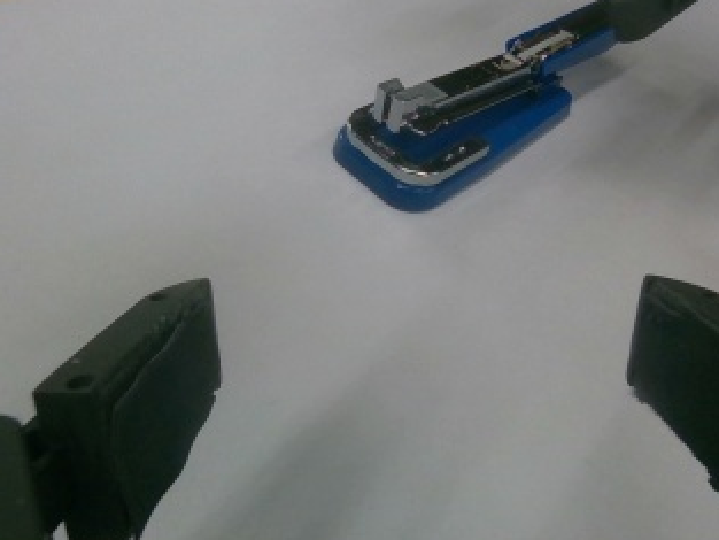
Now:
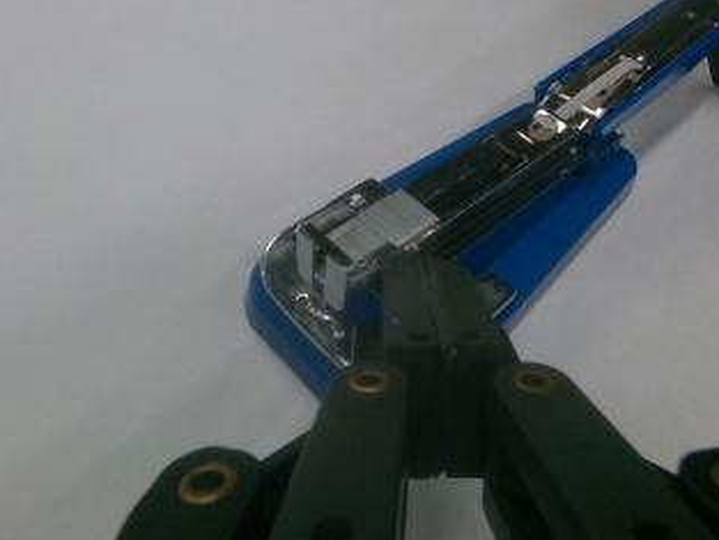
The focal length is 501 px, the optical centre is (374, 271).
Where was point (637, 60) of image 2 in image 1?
[571, 33]
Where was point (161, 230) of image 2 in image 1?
[278, 116]
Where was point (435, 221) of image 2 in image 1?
[446, 96]
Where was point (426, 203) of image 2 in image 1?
[440, 88]
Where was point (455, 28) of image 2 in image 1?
[457, 20]
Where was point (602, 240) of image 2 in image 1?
[548, 141]
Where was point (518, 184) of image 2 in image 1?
[492, 90]
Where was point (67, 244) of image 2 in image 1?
[223, 119]
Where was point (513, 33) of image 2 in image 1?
[498, 25]
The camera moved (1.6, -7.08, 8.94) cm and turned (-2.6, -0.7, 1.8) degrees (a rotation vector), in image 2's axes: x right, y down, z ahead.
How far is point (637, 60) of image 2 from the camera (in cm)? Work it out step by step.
Match in image 1: (571, 33)
Lens distortion: small
With the camera's turn undone = (571, 33) rotated by (2.6, 0.7, -1.8) degrees = (575, -3)
Parallax in y = -3 − 60 = -63 px
Pixels from centre = -3 − 271 = -274 px
Depth = (focal length × move down − pixels from centre × move ahead) ÷ parallax = (501 × (-7.08) − (-274) × 8.94) ÷ (-63) = (-3547.08 − (-2449.56)) ÷ (-63) = -1097.52 ÷ (-63) = 17.4 cm
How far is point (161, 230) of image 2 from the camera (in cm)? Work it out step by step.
Match in image 1: (278, 116)
Lens distortion: small
With the camera's turn undone = (278, 116) rotated by (2.6, 0.7, -1.8) degrees = (278, 94)
Parallax in y = 94 − 230 = -136 px
Pixels from centre = 94 − 271 = -177 px
Depth = (focal length × move down − pixels from centre × move ahead) ÷ parallax = (501 × (-7.08) − (-177) × 8.94) ÷ (-136) = (-3547.08 − (-1582.38)) ÷ (-136) = -1964.7 ÷ (-136) = 14.4 cm
